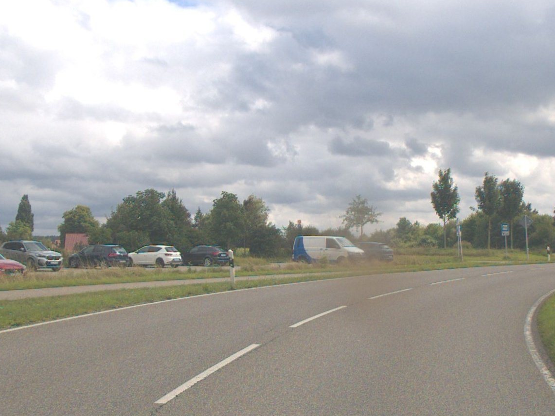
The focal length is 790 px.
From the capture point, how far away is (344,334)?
12.0m

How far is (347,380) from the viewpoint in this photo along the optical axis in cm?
838

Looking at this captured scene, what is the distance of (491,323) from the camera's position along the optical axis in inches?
547

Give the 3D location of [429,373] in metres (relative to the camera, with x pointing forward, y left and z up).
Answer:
(8.76, -1.70, -1.77)

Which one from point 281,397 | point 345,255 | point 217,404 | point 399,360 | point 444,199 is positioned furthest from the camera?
point 444,199

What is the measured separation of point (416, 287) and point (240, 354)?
12849mm

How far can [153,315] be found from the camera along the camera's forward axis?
13826mm

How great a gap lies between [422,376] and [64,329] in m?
5.75

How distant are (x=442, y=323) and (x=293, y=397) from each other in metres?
6.76

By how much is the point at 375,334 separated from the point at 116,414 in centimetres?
611

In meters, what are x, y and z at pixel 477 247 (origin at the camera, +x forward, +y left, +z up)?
(76.15, -19.44, -3.65)

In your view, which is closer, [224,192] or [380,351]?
[380,351]

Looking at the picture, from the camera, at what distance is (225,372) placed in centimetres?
858

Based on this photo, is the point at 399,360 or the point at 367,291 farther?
the point at 367,291

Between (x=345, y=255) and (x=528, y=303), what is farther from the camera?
(x=345, y=255)

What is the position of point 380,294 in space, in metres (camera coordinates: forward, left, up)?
(19.29, -2.53, -2.03)

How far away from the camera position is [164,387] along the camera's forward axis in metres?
7.73

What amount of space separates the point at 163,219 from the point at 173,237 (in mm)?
1532

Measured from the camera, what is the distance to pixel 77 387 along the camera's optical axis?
24.6ft

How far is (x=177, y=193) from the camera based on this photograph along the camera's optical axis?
72.2m

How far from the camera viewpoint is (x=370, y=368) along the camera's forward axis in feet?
29.9

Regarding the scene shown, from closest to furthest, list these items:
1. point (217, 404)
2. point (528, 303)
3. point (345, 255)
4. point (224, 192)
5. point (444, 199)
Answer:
point (217, 404), point (528, 303), point (345, 255), point (224, 192), point (444, 199)

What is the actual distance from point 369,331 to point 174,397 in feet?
18.7
